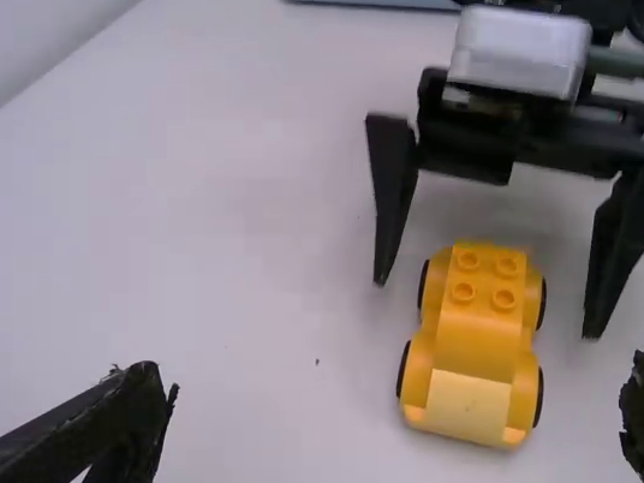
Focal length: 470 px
Input: How should I move, left or right, to get my gripper in line with the yellow car?
A: right
B: left
Output: A
Input: Would the hand remain short of the yellow car following a 3.6cm forward move along its axis?
A: No
B: Yes
Output: B
